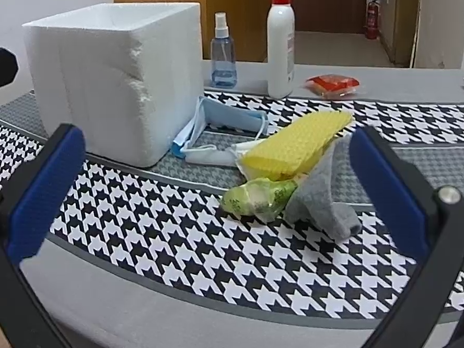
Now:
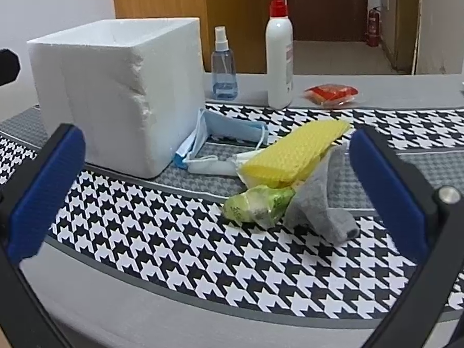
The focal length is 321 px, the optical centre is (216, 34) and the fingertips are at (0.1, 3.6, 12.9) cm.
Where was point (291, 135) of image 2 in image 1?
[292, 126]
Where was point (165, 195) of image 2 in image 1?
[162, 186]
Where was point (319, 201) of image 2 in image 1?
[323, 195]
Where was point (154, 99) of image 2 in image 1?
[152, 86]
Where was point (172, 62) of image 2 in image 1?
[171, 48]
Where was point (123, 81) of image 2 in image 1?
[120, 67]
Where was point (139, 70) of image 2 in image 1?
[137, 55]
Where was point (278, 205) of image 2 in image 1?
[279, 198]
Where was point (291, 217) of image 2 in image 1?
[292, 211]
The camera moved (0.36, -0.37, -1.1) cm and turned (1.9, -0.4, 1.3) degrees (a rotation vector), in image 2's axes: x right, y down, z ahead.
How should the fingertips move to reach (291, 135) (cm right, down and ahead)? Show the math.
Match in image 1: (292, 126)
Lens distortion: small
With the camera's turn undone = (292, 126) rotated by (-1.9, 0.4, -1.3) degrees = (297, 136)
Disparity in x = 297 − 291 = 6 px, too small to triangulate
Estimated depth ≈ 33.7 cm
Right of the camera ≈ 8.3 cm
Down from the camera ≈ 11.2 cm
From the fingertips = (right, down, depth) − fingertips = (8.3, 11.2, 33.7) − (0.1, 3.6, 12.9) = (8.2, 7.6, 20.8) cm
Between the fingers? no
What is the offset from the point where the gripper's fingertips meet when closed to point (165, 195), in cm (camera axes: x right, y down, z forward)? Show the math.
Match in image 1: (162, 186)
Lens distortion: too large to triangulate
Estimated depth ≈ 31.1 cm
Right of the camera ≈ -5.4 cm
Down from the camera ≈ 17.3 cm
From the fingertips = (right, down, depth) − fingertips = (-5.4, 17.3, 31.1) − (0.1, 3.6, 12.9) = (-5.5, 13.7, 18.2) cm
Between the fingers? no
